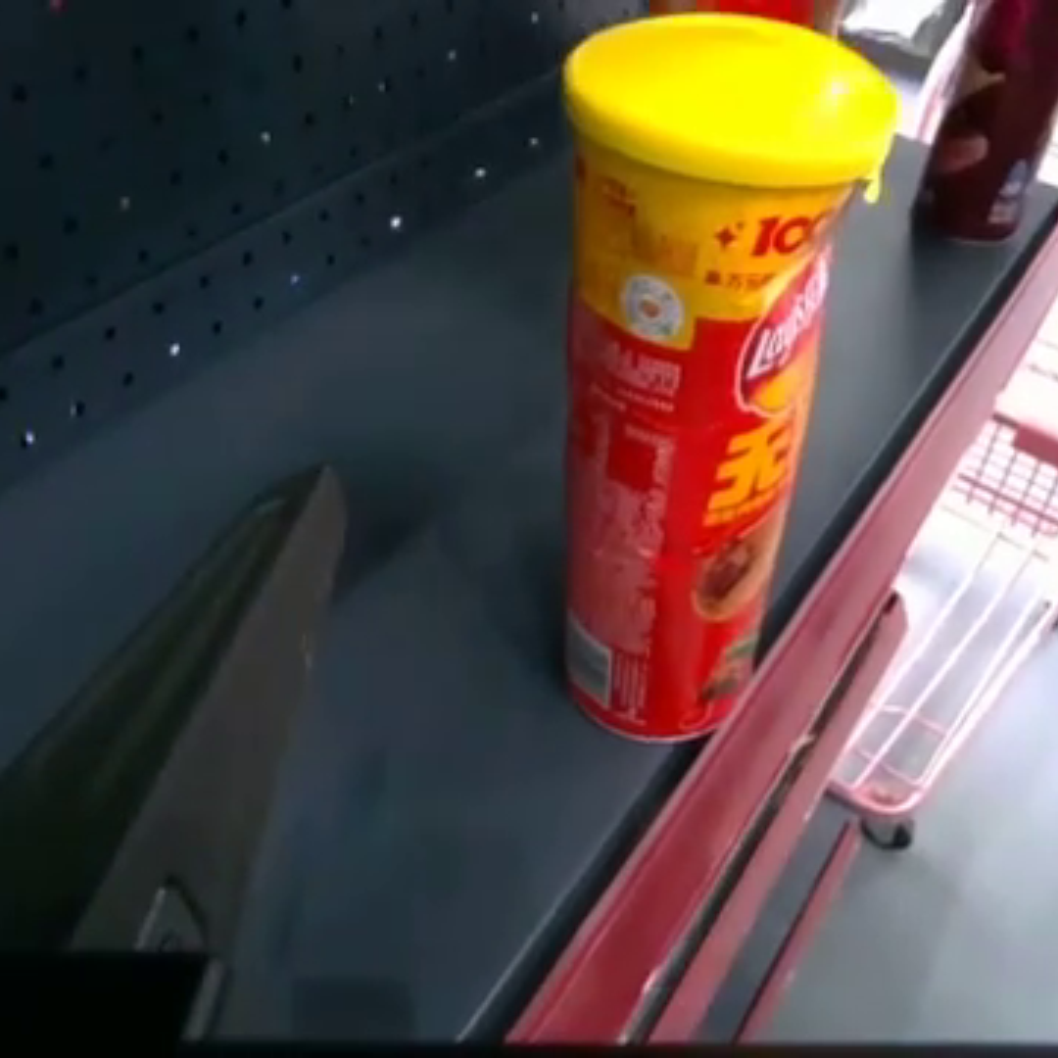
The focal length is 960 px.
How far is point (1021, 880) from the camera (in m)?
1.32
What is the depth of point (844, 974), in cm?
121.1
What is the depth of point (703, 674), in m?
0.32
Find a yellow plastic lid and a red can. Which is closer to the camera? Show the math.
Yellow plastic lid: at (724, 98), depth ≈ 20.2 cm
Red can: at (1018, 77), depth ≈ 51.8 cm
Comparison: 20.2 < 51.8
Closer to the camera: yellow plastic lid
